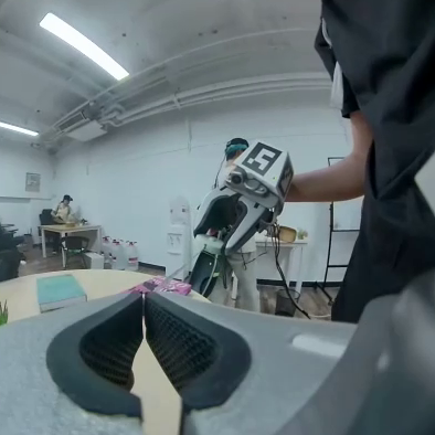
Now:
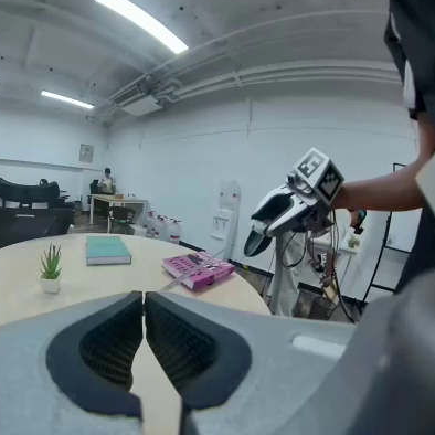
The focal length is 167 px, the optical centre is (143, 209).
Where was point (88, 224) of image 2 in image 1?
[42, 258]
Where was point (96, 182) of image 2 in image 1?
[48, 211]
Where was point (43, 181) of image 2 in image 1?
out of view
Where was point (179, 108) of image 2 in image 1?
[123, 132]
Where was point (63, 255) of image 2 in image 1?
[12, 307]
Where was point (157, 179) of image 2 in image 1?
[108, 203]
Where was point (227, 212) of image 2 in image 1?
[180, 227]
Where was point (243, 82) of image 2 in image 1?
[181, 104]
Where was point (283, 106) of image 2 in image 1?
[219, 123]
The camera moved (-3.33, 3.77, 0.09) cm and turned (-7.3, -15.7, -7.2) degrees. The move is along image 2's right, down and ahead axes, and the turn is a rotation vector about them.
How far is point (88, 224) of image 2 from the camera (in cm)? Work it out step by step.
Same point in image 1: (42, 258)
Lens distortion: too large to triangulate
Depth by eye ≈ 398.7 cm
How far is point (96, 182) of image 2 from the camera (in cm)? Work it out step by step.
Same point in image 1: (48, 211)
Lens distortion: too large to triangulate
Depth by eye ≈ 532.8 cm
